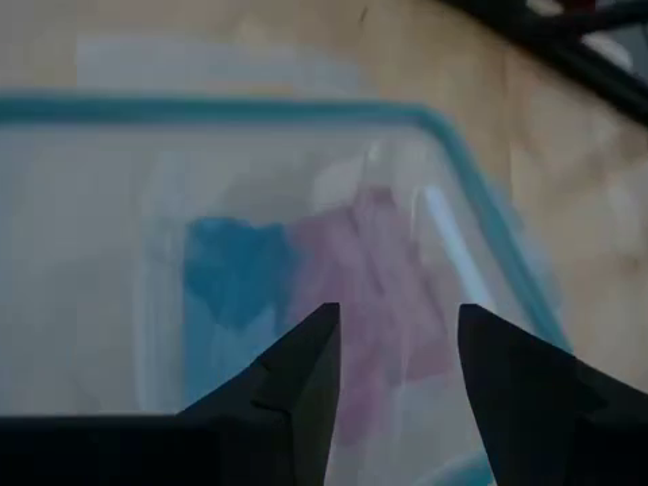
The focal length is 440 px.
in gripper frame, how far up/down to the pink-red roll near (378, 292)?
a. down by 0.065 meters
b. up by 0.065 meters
a
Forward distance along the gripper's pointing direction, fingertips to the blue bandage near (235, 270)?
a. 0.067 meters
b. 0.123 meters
b
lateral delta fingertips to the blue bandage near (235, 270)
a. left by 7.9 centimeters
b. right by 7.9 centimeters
a
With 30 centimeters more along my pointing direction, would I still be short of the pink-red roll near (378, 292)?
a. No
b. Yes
a
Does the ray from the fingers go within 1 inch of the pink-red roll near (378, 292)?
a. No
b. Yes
a
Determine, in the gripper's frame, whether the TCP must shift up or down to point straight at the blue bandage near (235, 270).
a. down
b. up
a
